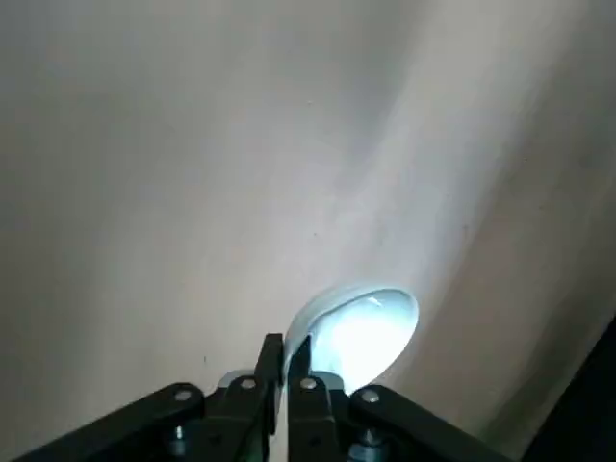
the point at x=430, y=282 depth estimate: 556 millimetres
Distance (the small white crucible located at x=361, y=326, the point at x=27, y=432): 379 millimetres
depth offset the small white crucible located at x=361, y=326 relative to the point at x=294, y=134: -202 millimetres
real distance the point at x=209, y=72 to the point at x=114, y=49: 69 millimetres
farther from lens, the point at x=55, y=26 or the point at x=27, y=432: The point at x=27, y=432
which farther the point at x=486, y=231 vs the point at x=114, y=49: The point at x=486, y=231
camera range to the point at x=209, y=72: 301 millimetres
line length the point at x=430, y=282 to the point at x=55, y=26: 511 millimetres
